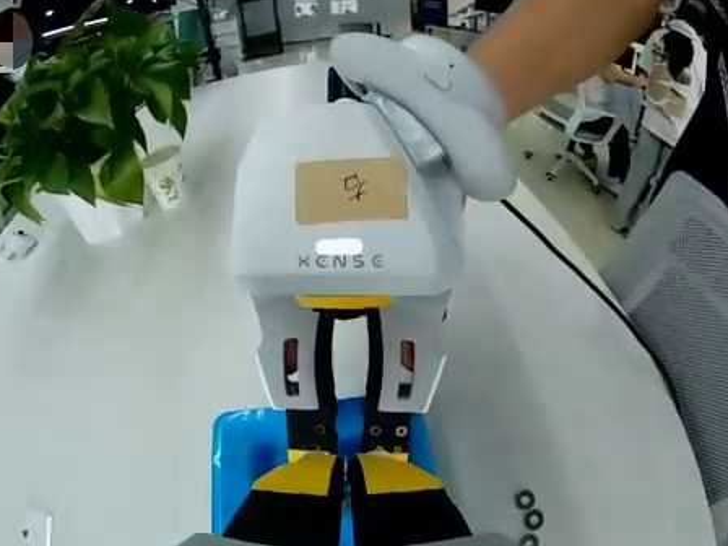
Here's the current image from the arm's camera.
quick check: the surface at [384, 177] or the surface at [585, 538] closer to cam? The surface at [384, 177] sits closer.
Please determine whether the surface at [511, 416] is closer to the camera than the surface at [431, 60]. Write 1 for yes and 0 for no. 0
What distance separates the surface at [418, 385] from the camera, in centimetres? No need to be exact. Somewhere near 14 centimetres.
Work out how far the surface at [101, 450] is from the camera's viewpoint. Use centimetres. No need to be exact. 20 centimetres from the camera.
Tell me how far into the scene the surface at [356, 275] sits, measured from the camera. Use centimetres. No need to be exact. Roughly 8 centimetres.
